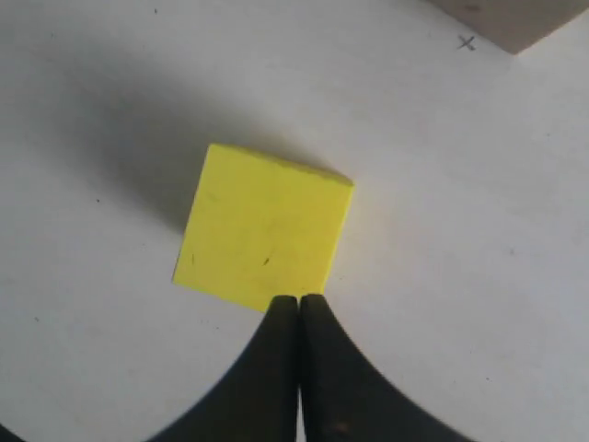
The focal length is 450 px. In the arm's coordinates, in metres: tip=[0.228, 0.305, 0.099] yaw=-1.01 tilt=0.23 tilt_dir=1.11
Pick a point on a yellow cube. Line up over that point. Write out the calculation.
Yellow cube: at (269, 214)
Where the gripper would land: (311, 270)
Gap right in the image ≈ -0.018 m
Gap up in the image ≈ 0.021 m
Image right, in the arm's axes = (cos(yaw), sin(yaw)) = (cos(-1.01), sin(-1.01)) = (0.532, -0.847)
Image up, in the arm's axes = (-sin(yaw), cos(yaw)) = (0.847, 0.532)
Move = gap right × image right + gap up × image up = -0.018 × (0.532, -0.847) + 0.021 × (0.847, 0.532) = (0.008, 0.026) m
Goal = tip + move = (0.228, 0.305) + (0.008, 0.026) = (0.236, 0.331) m
Distance to move = √(0.008² + 0.026²) = 0.027 m
Already lined up (within 0.02 m)? 0.027 ≥ 0.02, so no
